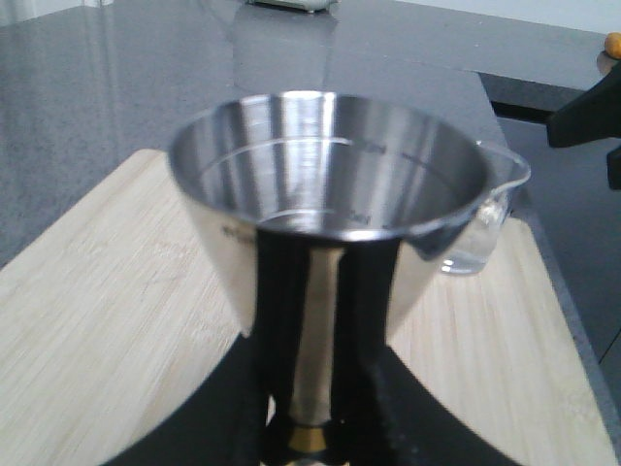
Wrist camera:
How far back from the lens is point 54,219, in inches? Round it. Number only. 12
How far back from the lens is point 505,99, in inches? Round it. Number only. 29
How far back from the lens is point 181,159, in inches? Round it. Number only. 3
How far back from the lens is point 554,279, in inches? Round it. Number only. 12
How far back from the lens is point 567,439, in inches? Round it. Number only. 7
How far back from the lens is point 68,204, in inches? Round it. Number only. 12
